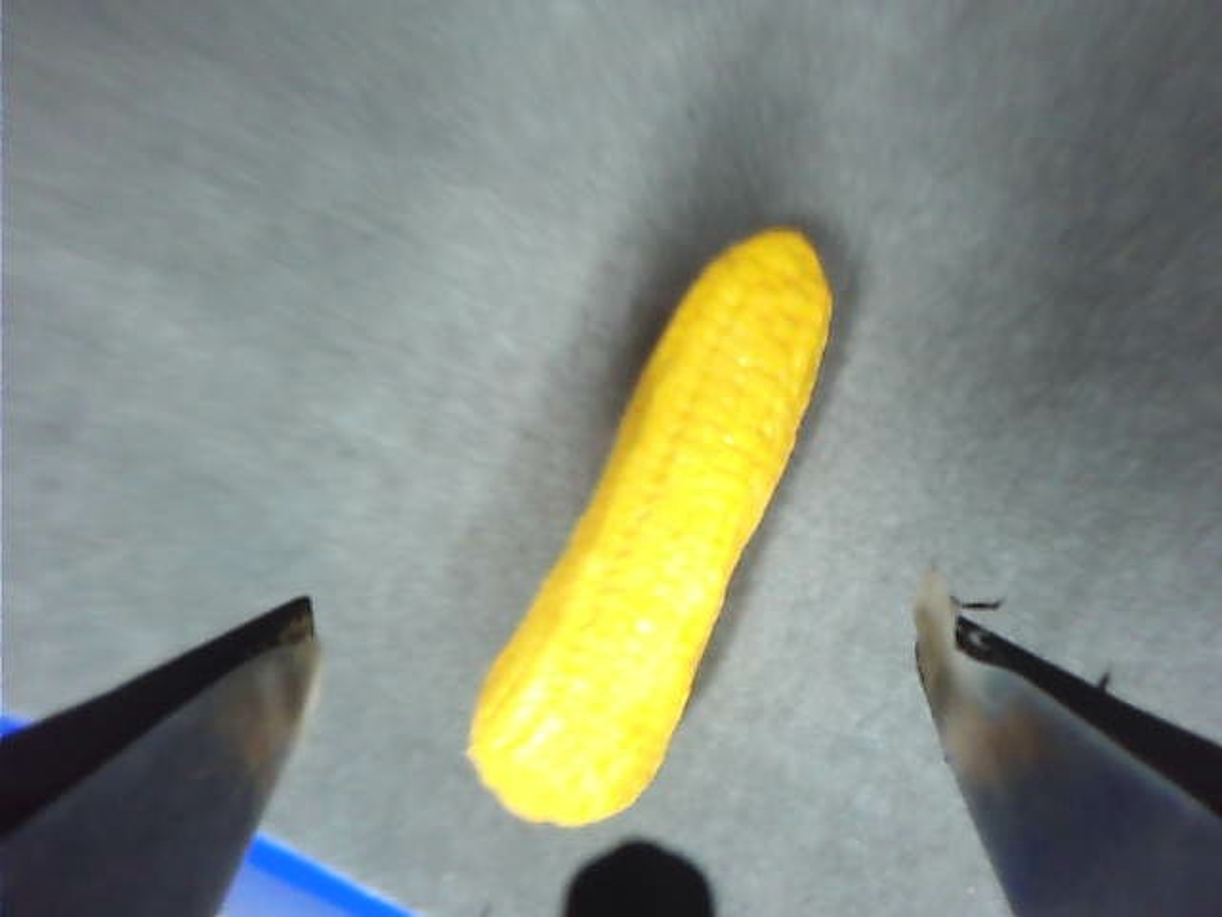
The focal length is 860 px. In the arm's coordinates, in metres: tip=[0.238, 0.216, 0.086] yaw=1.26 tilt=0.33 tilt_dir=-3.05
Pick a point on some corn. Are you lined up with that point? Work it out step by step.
Corn: at (659, 526)
Where the gripper would land: (645, 580)
Gap right in the image ≈ 0.002 m
Gap up in the image ≈ 0.010 m
Image right, in the arm's axes = (cos(yaw), sin(yaw)) = (cos(1.26), sin(1.26)) = (0.306, 0.952)
Image up, in the arm's axes = (-sin(yaw), cos(yaw)) = (-0.952, 0.306)
Move = gap right × image right + gap up × image up = 0.002 × (0.306, 0.952) + 0.010 × (-0.952, 0.306) = (-0.009, 0.005) m
Target = tip + move = (0.238, 0.216) + (-0.009, 0.005) = (0.229, 0.221) m
Distance to move = √((-0.009)² + 0.005²) = 0.010 m
Lined up (within 0.02 m)? 0.010 < 0.02, so yes
